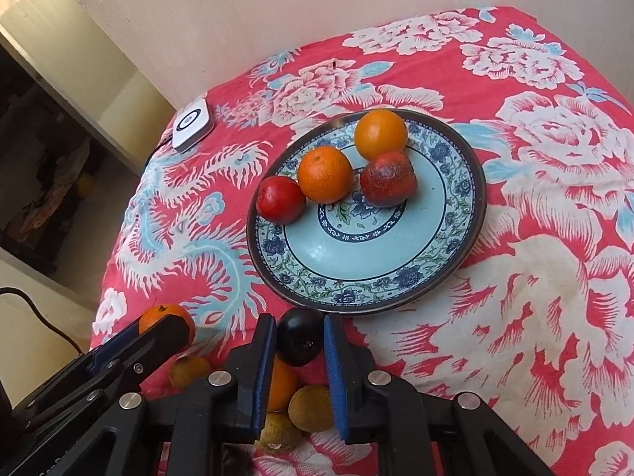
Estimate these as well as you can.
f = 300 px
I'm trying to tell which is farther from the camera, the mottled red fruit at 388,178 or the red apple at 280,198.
I'd go with the red apple.

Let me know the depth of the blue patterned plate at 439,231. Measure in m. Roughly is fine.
Roughly 0.14 m from the viewpoint.

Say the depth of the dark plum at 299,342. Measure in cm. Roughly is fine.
12 cm from the camera.

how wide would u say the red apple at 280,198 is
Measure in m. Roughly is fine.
Somewhere near 0.03 m.

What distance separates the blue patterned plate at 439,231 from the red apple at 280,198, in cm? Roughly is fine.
I get 9 cm.

